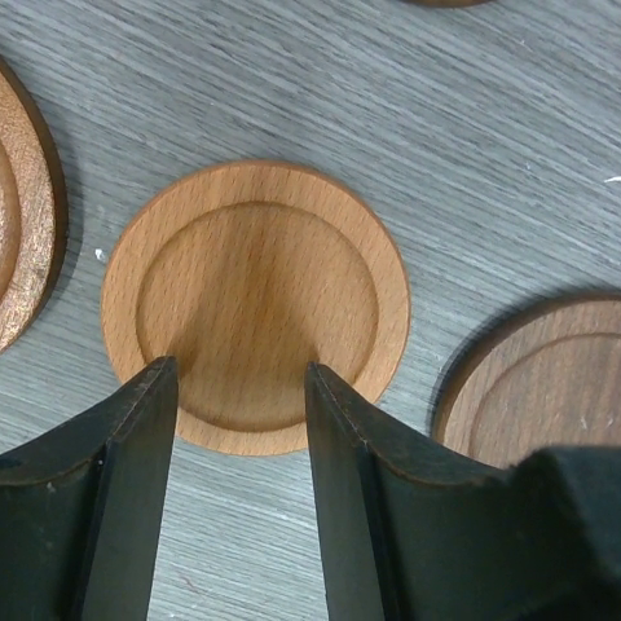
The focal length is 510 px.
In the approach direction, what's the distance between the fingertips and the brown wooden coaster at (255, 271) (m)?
approximately 0.018 metres

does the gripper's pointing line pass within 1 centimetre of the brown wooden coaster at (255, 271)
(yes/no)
no

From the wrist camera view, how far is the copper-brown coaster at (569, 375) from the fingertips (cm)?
approximately 10.3 centimetres

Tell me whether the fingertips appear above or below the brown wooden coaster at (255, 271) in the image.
below

